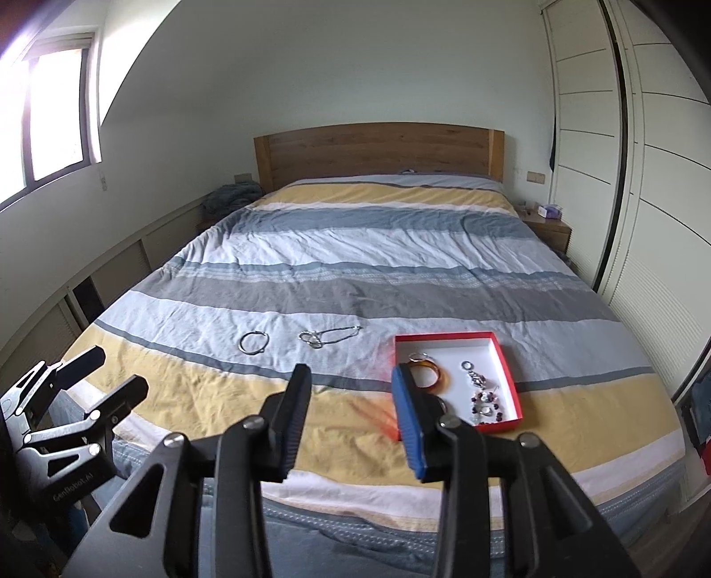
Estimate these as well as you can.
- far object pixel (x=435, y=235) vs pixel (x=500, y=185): pixel (x=500, y=185)
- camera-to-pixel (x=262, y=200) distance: 1.65 m
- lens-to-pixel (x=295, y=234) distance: 1.12 m
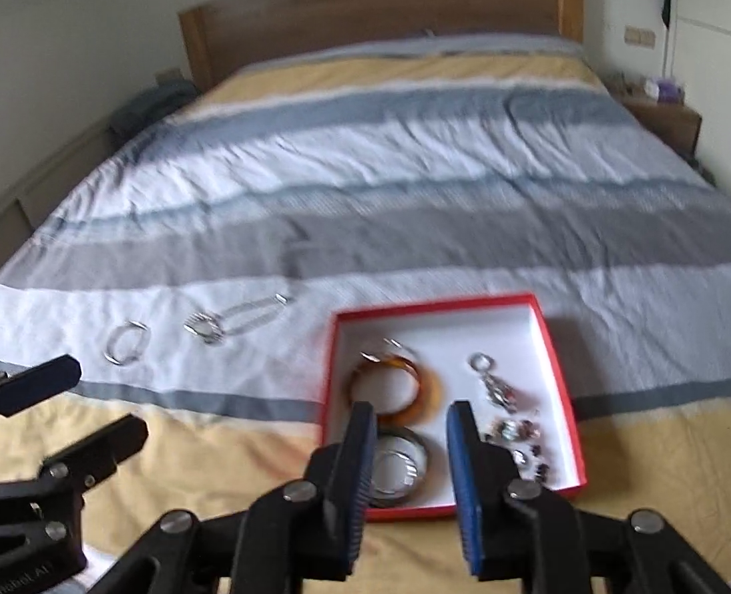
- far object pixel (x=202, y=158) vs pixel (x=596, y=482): pixel (x=202, y=158)
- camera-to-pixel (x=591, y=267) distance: 0.45 m
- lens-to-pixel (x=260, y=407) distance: 0.38 m
